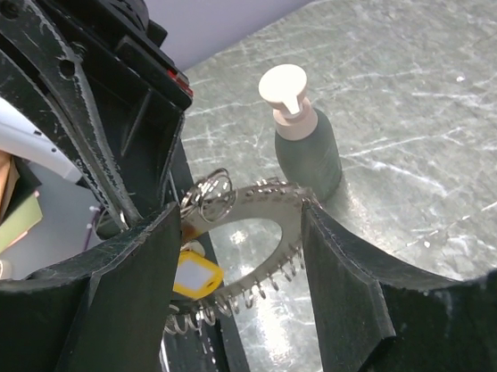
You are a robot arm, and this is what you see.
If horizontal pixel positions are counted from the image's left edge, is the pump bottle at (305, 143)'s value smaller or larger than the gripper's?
larger
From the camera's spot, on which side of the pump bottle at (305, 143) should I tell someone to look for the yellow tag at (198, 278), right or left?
left
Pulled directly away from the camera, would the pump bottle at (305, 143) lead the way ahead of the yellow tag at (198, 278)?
yes
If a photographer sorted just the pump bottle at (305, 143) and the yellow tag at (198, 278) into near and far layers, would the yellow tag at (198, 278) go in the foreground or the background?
the foreground
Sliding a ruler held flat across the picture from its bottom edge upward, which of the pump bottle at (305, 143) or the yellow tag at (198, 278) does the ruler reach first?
the yellow tag
